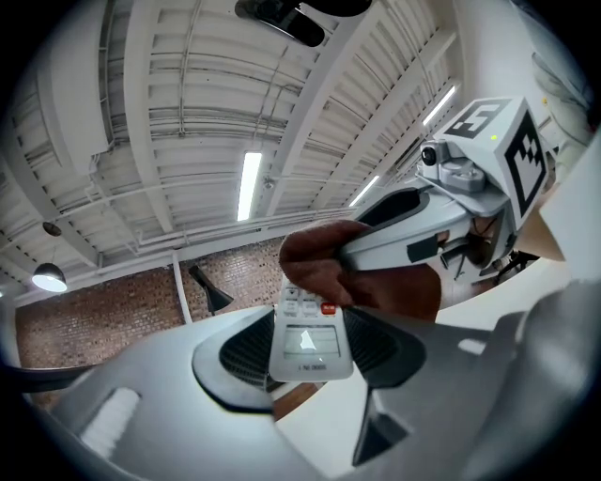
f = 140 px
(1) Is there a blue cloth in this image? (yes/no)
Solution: no
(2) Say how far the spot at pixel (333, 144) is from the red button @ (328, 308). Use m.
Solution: roughly 3.04 m
